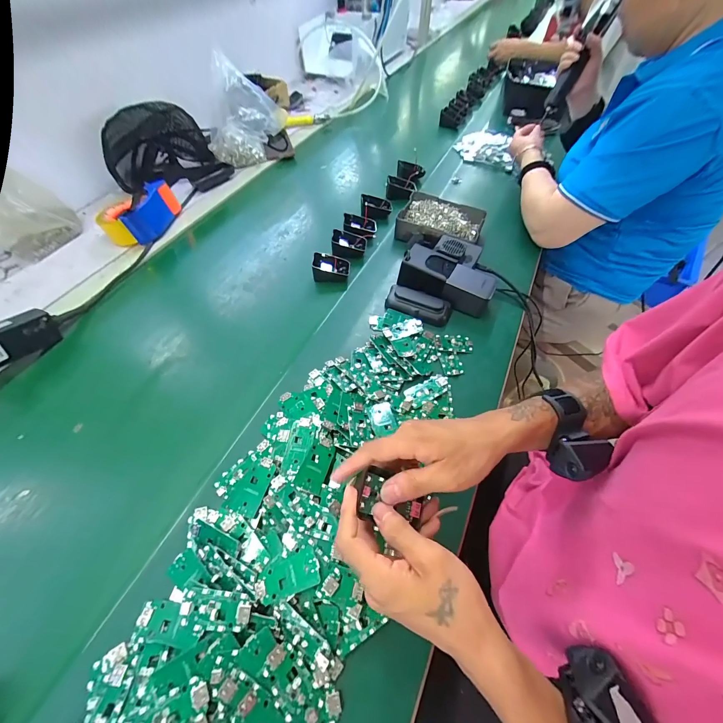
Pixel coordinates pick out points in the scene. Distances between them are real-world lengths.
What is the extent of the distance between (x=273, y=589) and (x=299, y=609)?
31 millimetres

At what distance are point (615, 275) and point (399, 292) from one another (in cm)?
48.4

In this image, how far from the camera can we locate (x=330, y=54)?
46.14 inches

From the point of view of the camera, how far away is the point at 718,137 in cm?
45.9

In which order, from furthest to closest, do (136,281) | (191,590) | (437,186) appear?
(437,186) → (136,281) → (191,590)

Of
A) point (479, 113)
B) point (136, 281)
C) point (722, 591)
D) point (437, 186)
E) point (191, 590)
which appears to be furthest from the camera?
point (479, 113)

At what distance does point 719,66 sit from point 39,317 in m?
1.07

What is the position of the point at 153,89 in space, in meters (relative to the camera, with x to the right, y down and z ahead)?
(-0.835, -1.089, 1.286)

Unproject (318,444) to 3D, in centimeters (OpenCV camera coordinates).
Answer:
(-5.1, 9.9, 38.5)

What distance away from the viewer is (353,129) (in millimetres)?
1056

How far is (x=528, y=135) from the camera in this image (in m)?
0.72

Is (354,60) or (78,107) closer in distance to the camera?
(354,60)

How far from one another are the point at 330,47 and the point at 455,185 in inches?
34.20

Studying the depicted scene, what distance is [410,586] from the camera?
22.4 cm

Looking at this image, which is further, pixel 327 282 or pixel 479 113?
pixel 479 113

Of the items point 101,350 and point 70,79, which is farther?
point 70,79

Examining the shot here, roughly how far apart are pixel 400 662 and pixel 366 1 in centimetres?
184.0

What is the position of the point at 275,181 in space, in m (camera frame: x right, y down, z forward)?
(-0.226, -0.473, 0.844)

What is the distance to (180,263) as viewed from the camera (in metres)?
0.74

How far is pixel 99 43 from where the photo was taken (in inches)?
45.47

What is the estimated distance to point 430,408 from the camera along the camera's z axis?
17.39 inches

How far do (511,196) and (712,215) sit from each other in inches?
13.79

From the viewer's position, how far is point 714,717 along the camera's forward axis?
17.5cm
